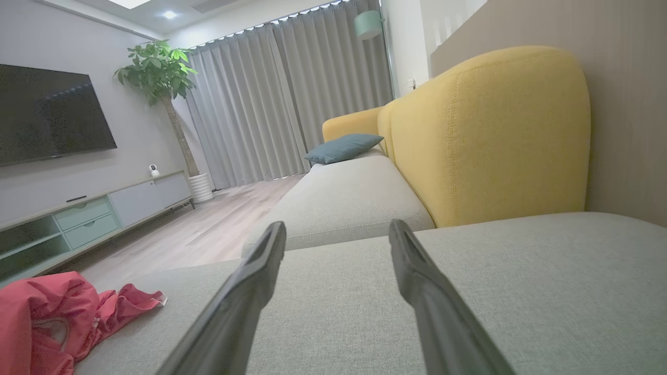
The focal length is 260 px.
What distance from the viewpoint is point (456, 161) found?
559 mm

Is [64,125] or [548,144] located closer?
[548,144]

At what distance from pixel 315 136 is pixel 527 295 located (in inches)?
148.29

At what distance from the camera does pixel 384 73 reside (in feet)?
11.331

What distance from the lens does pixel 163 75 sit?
2.956 meters

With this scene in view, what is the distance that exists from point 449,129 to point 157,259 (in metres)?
1.987

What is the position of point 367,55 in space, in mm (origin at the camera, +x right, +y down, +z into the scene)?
(451, -2054, 3408)

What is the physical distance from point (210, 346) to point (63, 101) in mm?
3225

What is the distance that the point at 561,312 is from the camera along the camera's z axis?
24.5 centimetres

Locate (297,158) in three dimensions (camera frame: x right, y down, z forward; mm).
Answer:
(-561, -775, 3929)

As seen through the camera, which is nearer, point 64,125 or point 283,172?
point 64,125

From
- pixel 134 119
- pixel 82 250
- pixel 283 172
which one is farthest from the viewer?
pixel 283 172

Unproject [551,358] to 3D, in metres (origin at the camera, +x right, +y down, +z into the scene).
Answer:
(0.183, 0.126, 0.208)

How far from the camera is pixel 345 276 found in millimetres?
379

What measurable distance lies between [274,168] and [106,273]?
2.621m

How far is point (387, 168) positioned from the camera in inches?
47.81

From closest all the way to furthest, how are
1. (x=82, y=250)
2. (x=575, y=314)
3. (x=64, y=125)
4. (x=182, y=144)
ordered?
(x=575, y=314), (x=82, y=250), (x=64, y=125), (x=182, y=144)

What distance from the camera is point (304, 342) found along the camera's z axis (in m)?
0.279

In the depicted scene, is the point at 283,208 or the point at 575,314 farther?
the point at 283,208

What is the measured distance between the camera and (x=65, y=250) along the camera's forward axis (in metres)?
1.773

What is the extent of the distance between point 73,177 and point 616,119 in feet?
10.898

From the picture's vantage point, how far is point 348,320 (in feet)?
0.969

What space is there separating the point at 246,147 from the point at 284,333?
4.053 metres
